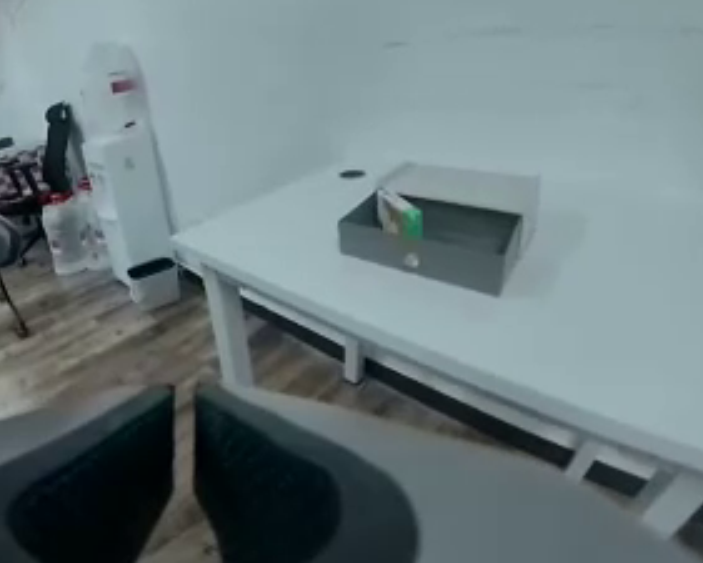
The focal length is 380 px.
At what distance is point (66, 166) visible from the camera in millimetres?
2014

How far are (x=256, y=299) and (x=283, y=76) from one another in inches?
35.46

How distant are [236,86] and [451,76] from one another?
0.693m

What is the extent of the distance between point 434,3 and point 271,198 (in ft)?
1.826

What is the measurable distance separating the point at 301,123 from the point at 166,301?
3.531 ft

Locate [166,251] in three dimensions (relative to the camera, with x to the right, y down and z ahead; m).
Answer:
(-0.899, -0.128, 1.727)

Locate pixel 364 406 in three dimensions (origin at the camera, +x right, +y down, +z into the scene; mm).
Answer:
(51, 391, 1260)

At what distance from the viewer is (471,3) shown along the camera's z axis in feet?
2.273

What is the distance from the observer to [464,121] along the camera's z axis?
0.838 m

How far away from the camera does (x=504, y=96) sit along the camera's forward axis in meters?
0.765

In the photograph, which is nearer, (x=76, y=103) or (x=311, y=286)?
(x=311, y=286)

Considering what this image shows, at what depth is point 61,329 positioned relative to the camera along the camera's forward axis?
4.611ft

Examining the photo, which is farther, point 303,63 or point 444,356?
point 303,63

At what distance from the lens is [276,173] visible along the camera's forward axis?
3.937 ft

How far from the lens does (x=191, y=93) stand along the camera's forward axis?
1.225 meters

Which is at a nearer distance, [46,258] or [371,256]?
[371,256]

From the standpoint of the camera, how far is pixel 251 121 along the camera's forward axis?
3.763ft

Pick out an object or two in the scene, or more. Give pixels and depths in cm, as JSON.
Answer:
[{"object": "tall white machine", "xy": [126, 166], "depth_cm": 141.3}]
